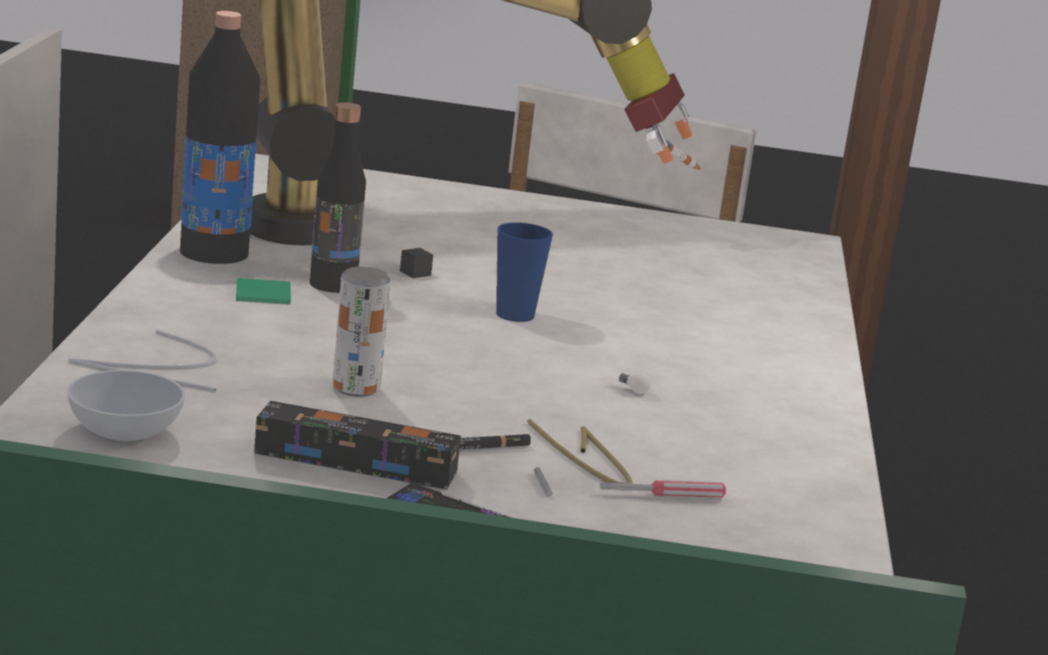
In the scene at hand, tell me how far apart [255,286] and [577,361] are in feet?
1.356

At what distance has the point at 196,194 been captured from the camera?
239.4 centimetres

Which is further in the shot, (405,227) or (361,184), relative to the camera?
(405,227)

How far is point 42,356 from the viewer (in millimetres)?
3022

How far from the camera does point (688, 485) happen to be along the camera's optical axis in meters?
1.923

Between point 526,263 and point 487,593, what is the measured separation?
832 millimetres

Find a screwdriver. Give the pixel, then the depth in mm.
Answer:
(675, 488), 1920 mm

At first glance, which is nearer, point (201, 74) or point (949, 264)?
point (201, 74)

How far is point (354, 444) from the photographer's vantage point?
6.188 ft

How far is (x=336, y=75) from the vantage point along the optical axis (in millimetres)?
4908

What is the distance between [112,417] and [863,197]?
1764mm

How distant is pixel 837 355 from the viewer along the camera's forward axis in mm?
2368

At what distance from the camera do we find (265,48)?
2467mm

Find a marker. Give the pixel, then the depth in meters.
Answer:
(495, 441), 1.984 meters

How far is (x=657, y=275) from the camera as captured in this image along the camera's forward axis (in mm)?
2579

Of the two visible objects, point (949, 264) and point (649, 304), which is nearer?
point (649, 304)

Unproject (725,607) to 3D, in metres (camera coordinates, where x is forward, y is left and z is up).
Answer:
(1.518, -0.159, -0.222)

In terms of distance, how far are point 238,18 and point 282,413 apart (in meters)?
0.649

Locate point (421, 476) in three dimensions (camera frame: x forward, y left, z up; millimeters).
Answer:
(1884, 101, -146)
